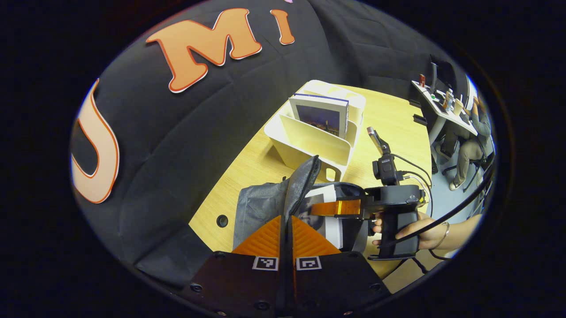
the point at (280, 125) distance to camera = 17.5 inches
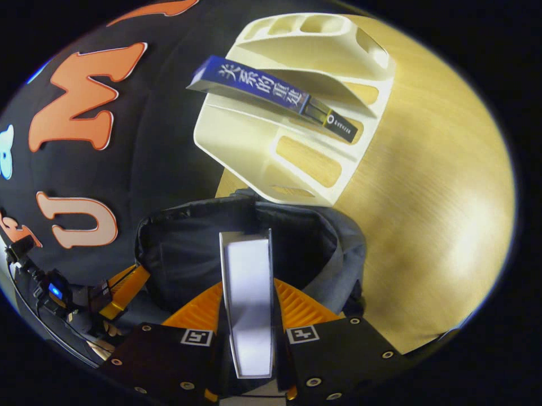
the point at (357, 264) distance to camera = 8.6 inches
